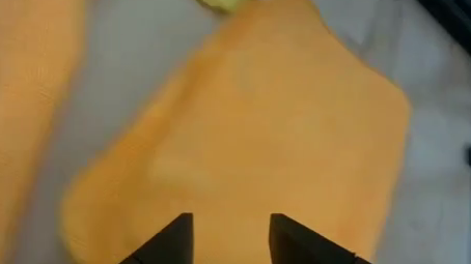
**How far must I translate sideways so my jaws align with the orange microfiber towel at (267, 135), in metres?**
Around 0.033 m to the right.

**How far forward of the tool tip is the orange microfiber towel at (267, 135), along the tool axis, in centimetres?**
Still 13.9 cm.

